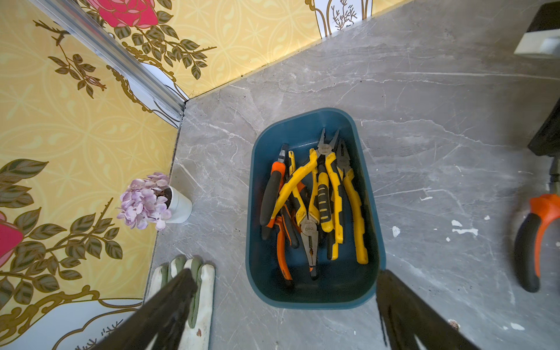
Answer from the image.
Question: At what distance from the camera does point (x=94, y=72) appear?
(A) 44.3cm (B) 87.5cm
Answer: A

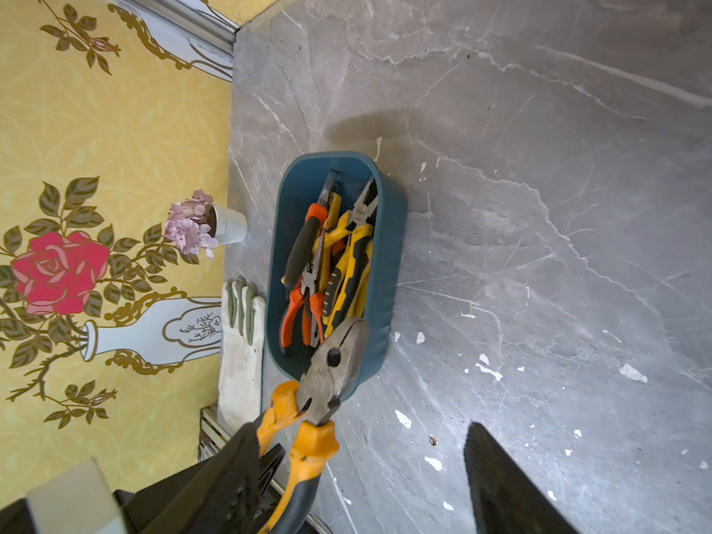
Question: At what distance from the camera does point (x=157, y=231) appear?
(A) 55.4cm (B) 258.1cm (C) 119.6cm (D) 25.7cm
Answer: A

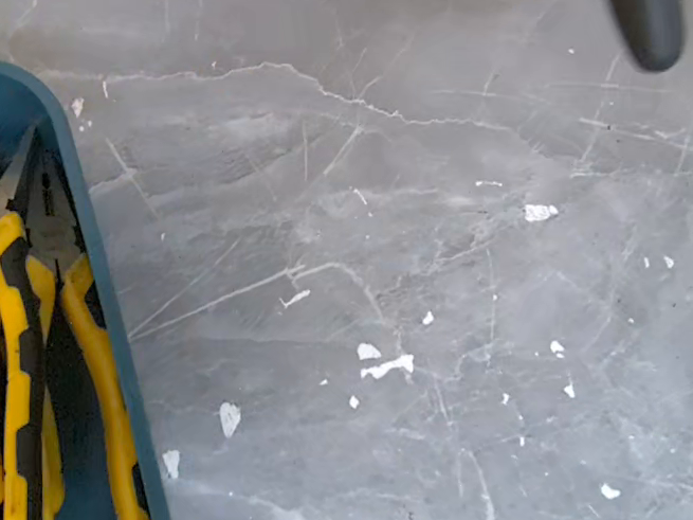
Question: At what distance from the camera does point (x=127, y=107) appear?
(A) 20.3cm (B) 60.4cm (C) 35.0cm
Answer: C

